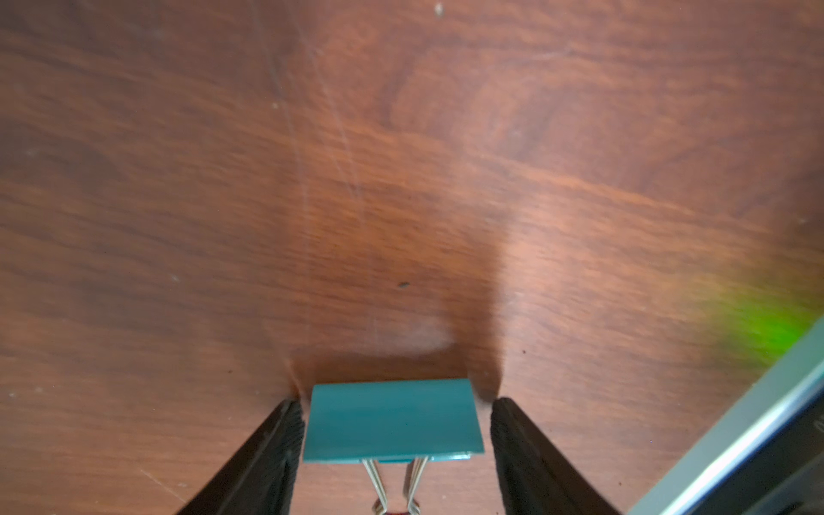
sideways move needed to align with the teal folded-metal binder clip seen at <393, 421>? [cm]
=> 0.2 cm to the left
